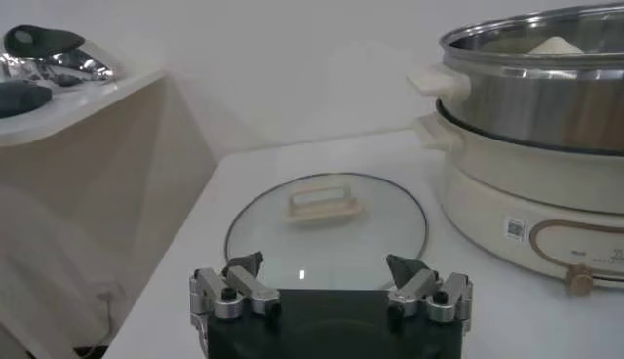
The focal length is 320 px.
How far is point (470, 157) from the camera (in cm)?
33.4
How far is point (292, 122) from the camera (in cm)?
70.7
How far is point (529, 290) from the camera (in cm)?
31.7
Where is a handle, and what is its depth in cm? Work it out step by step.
Pixel: (439, 138)
Edges: (423, 147), (444, 126)
Span in pixels = sqrt((444 - 423)^2 + (147 - 126)^2) = 30 px
Real span: about 3.4 cm
Distance from the camera = focal length * real span / span in pixels = 320 * 3.4 / 30 = 36.3 cm
